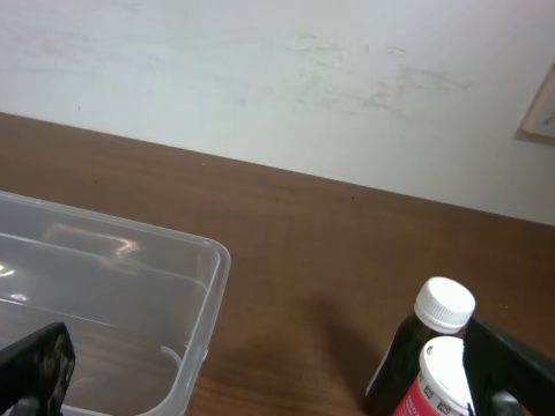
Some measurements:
To be in line with the container at (9, 264), the fingertips should slide 18.7 cm to the left.
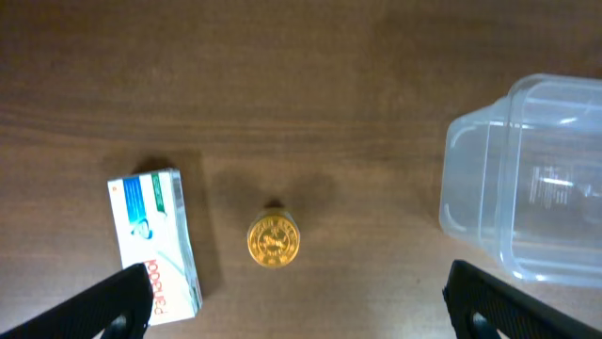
To be in line with the container at (550, 139), the fingertips should slide 24.7 cm to the right.
